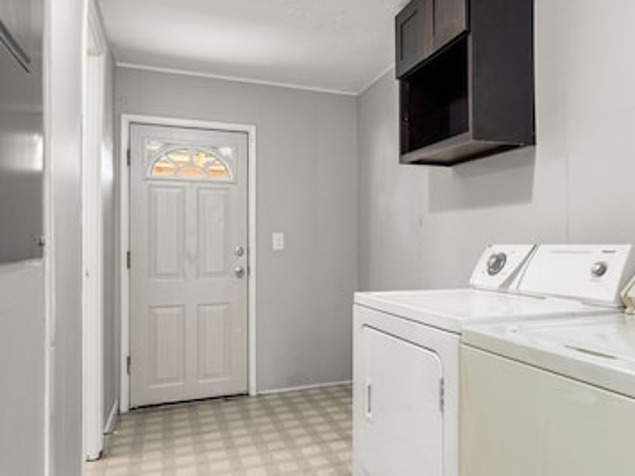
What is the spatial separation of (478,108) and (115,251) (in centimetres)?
259

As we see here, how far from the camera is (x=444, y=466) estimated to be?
1.23m

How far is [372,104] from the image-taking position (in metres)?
3.72

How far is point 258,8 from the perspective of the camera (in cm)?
263

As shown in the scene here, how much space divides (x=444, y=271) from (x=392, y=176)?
0.95m

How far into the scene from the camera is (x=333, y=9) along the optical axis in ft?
8.48

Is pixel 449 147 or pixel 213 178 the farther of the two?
pixel 213 178

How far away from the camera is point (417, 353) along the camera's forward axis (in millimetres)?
1366

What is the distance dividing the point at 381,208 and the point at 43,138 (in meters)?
2.45

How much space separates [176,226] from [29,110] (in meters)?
2.54

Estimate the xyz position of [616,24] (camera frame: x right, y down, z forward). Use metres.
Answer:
(0.99, -0.71, 1.55)

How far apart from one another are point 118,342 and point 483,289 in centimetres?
259

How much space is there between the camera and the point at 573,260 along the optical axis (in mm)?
1553

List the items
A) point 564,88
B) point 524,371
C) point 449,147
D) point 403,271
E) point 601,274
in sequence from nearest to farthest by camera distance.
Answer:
1. point 524,371
2. point 601,274
3. point 564,88
4. point 449,147
5. point 403,271

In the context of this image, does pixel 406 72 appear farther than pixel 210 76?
No

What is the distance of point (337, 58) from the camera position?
3.27 m

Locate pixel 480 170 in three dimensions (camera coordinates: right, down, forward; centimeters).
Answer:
(79, -32, 232)

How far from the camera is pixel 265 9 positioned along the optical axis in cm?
264

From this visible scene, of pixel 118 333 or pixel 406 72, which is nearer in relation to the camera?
pixel 406 72

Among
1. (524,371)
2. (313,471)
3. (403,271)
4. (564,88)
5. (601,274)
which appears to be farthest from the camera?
(403,271)

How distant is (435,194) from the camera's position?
277 cm

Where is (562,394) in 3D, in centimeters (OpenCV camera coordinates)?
(44, 28, 84)

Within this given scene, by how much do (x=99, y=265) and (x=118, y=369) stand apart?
3.26 feet
